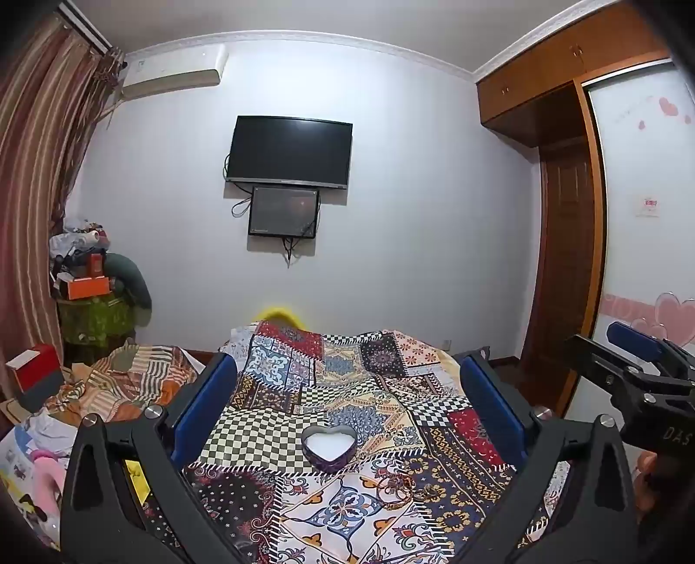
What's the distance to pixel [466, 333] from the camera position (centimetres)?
193.5 centimetres
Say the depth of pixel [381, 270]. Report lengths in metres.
1.709 metres
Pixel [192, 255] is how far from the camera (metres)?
1.456 metres
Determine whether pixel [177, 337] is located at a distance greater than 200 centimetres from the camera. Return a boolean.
false
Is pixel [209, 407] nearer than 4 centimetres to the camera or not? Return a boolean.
false
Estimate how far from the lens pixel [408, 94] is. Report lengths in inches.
61.7 inches
